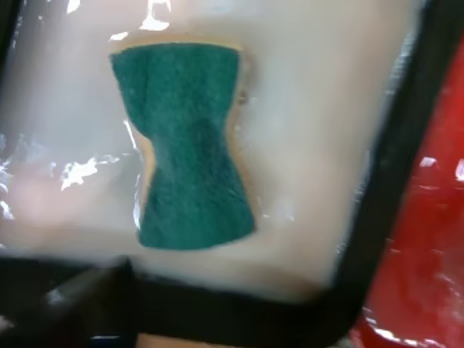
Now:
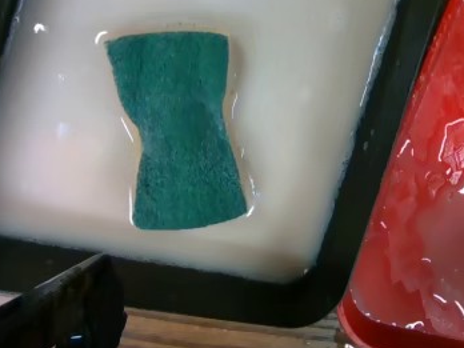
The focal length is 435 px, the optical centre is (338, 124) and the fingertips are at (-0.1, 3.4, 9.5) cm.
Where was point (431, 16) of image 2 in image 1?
[457, 26]
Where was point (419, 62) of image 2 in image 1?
[442, 74]
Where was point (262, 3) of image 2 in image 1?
[276, 10]
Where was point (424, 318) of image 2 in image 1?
[442, 340]
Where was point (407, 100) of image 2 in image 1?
[429, 115]
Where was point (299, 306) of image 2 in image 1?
[312, 329]
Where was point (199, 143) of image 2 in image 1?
[205, 161]
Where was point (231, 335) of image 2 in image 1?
out of view
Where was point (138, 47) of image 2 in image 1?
[143, 61]
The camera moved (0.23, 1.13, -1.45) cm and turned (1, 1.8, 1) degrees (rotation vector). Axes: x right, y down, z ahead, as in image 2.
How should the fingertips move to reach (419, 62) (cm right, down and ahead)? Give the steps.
Same point in image 1: (442, 74)
Lens distortion: small
Without the rotation = (442, 74) rotated by (-1, -1.8, -1) degrees = (427, 80)
Shift in y = 80 − 62 = 18 px
Pixels from centre = 80 − 124 = -44 px
Depth = (focal length × move down − pixels from centre × move ahead) ÷ shift = (435 × 1.13 − (-44) × (-1.45)) ÷ 18 = (491.55 − 63.8) ÷ 18 = 427.75 ÷ 18 = 23.8 cm
Right of the camera = (x − centre x) × depth ÷ focal length = (419 − 338) × 23.8 ÷ 435 = 4.4 cm
Down from the camera = (y − centre y) × depth ÷ focal length = (62 − 124) × 23.8 ÷ 435 = -3.4 cm
From the fingertips = (right, down, depth) − fingertips = (4.4, -3.4, 23.8) − (-0.1, 3.4, 9.5) = (4.5, -6.8, 14.3) cm
If I closed now, would that point be between the fingertips? no
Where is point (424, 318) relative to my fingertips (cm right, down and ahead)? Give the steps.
Same point in image 1: (442, 340)
Lens distortion: small
Without the rotation = (442, 340) rotated by (-1, -1.8, -1) degrees = (432, 346)
Shift in y = 346 − 318 = 28 px
Pixels from centre = 346 − 124 = 222 px
Depth = (focal length × move down − pixels from centre × move ahead) ÷ shift = (435 × 1.13 − 222 × (-1.45)) ÷ 28 = (491.55 − (-321.9)) ÷ 28 = 813.45 ÷ 28 = 29.1 cm
Right of the camera = (x − centre x) × depth ÷ focal length = (424 − 338) × 29.1 ÷ 435 = 5.8 cm
Down from the camera = (y − centre y) × depth ÷ focal length = (318 − 124) × 29.1 ÷ 435 = 13.0 cm
From the fingertips = (right, down, depth) − fingertips = (5.8, 13.0, 29.1) − (-0.1, 3.4, 9.5) = (5.9, 9.6, 19.6) cm
If I closed now, would that point be between the fingertips? no
